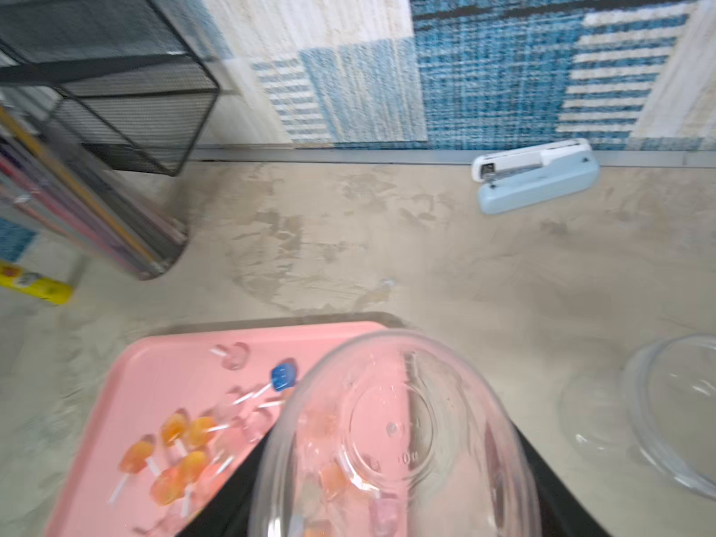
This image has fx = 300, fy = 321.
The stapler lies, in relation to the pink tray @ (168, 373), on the right side of it in the image.
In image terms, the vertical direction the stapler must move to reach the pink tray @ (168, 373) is down.
